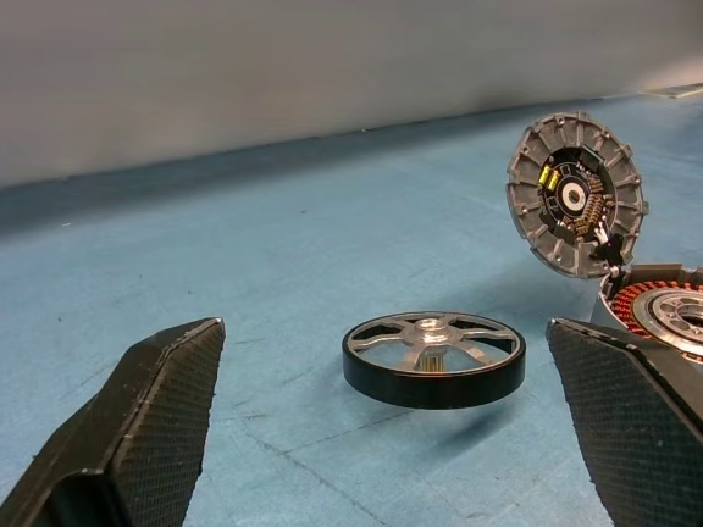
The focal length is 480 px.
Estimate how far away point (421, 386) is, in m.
0.177
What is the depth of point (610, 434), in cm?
8.1
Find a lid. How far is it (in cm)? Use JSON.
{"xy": [576, 182], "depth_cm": 26.0}
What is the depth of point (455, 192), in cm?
45.1
